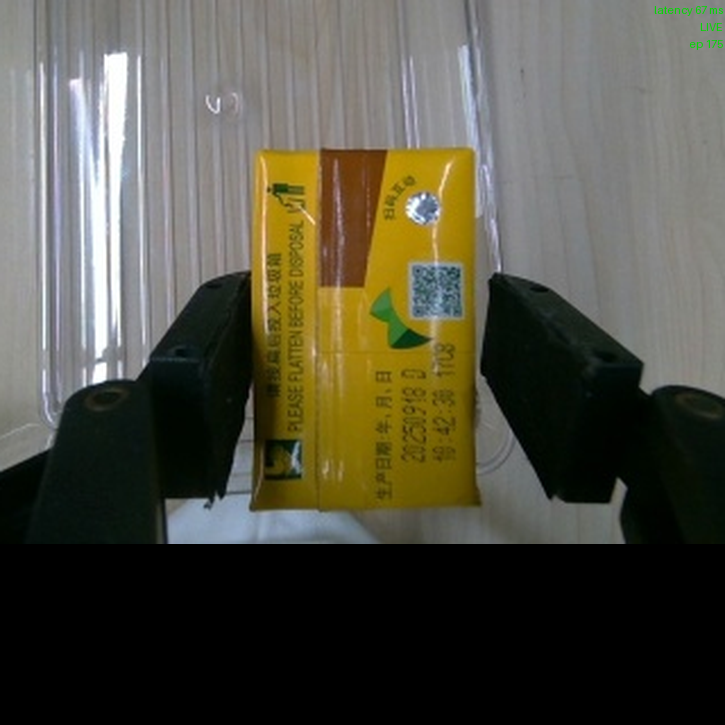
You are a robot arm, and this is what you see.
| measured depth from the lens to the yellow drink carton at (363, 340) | 84 mm |
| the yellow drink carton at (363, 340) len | 61 mm |
